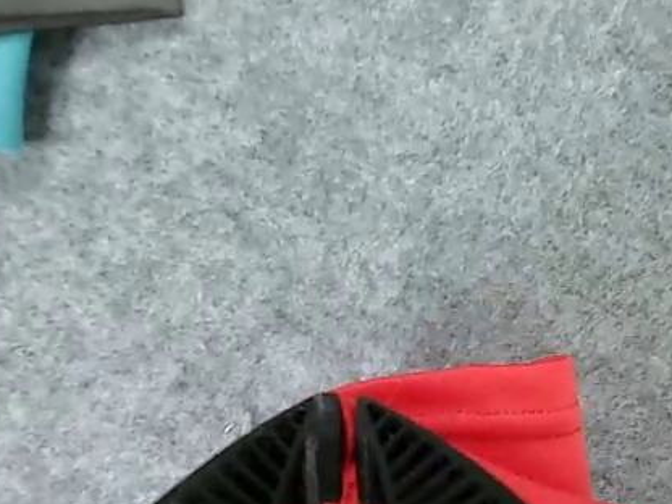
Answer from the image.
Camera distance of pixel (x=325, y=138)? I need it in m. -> around 0.168 m
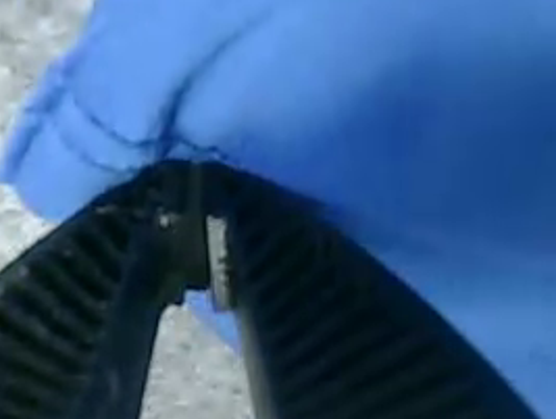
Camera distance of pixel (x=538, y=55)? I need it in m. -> around 0.101 m
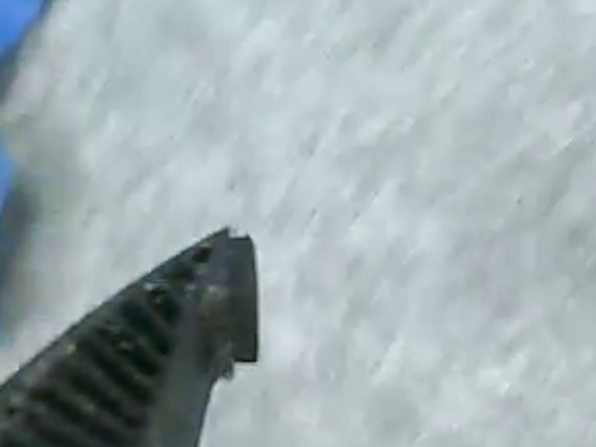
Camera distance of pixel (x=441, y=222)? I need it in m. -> around 0.215 m
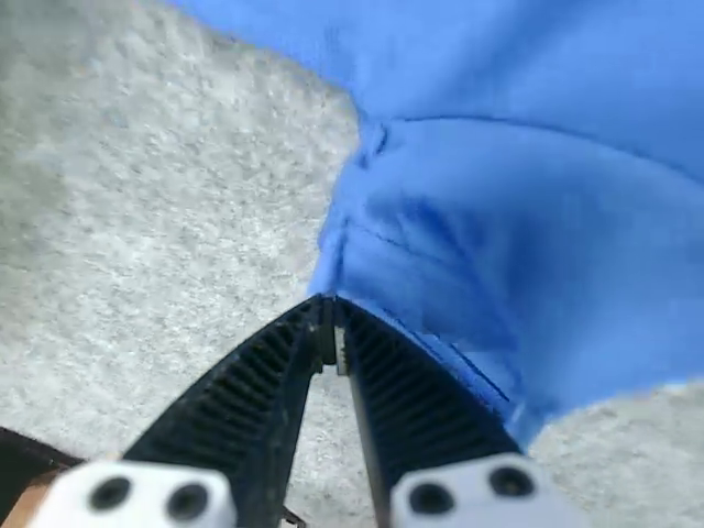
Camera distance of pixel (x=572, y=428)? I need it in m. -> around 0.183 m
